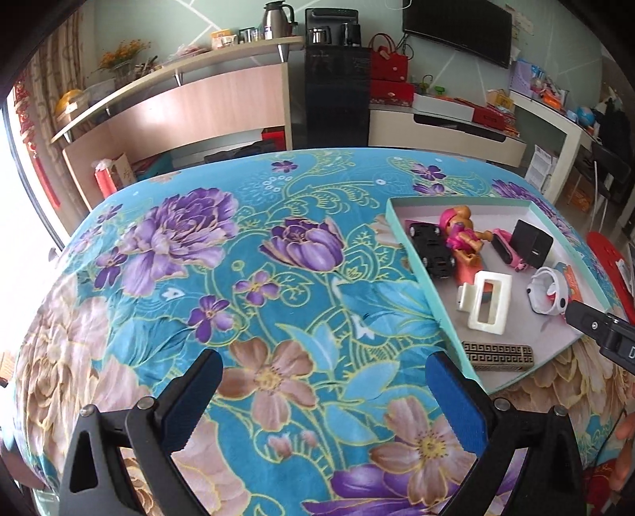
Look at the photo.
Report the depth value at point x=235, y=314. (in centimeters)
It's 20.4 cm away.
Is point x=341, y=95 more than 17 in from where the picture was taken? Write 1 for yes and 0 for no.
1
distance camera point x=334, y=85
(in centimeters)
It's roughly 91.6 cm from the lens.
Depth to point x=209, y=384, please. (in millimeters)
93 mm.
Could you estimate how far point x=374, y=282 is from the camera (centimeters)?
Point x=374, y=282 sits about 22.7 cm away.
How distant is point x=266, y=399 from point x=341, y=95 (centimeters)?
Straight line: 130.1 cm.
